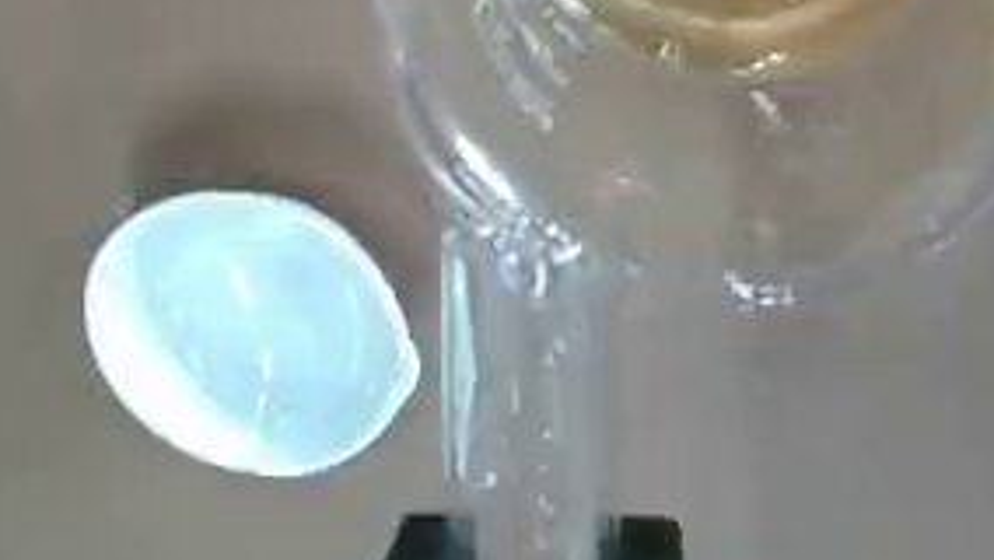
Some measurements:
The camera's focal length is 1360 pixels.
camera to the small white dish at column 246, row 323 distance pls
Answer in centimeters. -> It's about 27.6 cm away.
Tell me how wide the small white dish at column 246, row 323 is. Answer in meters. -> Probably around 0.066 m.
